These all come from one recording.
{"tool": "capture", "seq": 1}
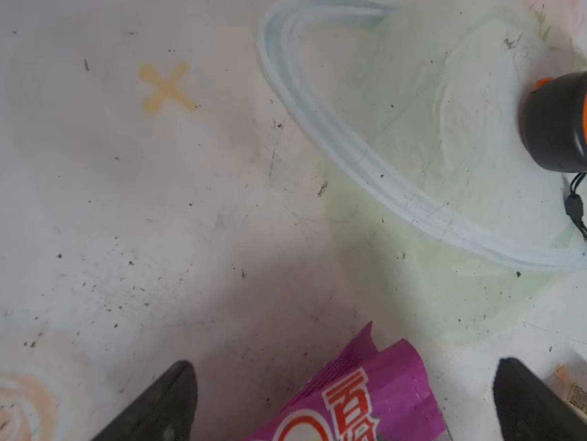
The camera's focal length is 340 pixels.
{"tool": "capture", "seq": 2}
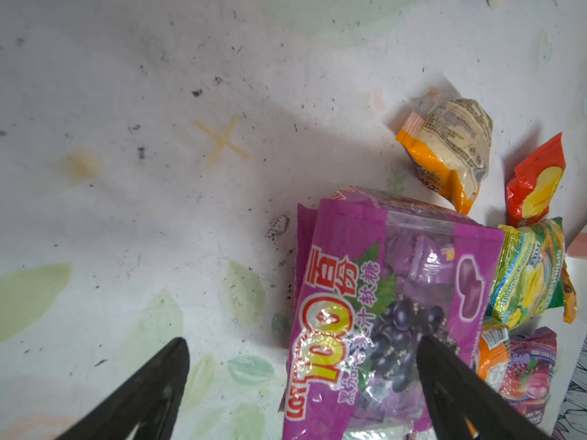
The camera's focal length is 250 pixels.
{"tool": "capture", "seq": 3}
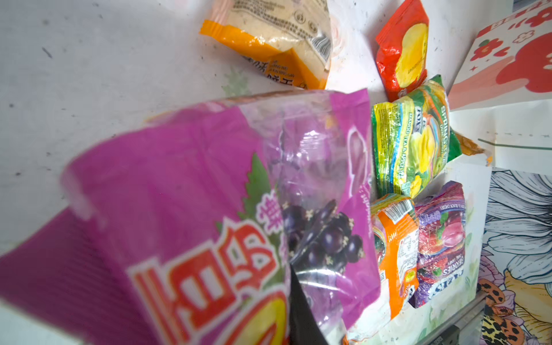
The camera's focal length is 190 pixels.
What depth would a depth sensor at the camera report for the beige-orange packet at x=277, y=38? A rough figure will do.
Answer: Approx. 12cm.
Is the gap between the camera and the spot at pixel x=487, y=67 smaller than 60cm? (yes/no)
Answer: Yes.
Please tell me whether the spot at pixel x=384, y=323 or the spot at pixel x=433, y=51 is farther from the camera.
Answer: The spot at pixel x=433, y=51.
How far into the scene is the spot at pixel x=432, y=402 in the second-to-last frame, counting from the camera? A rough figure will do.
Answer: Approx. 9cm.
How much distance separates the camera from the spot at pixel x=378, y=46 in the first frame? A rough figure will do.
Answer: Approx. 17cm.
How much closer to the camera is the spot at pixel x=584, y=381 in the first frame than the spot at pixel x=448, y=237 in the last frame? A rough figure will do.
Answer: 5cm.
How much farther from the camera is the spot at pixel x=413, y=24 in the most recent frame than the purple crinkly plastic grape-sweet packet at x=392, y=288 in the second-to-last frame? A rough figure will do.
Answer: 8cm.
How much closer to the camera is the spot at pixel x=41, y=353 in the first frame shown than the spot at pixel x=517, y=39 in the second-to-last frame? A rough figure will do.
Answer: 9cm.
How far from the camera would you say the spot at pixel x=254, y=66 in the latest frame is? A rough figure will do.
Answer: Approx. 15cm.
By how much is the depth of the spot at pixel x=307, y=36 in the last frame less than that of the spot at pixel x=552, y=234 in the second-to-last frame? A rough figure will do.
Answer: 14cm.
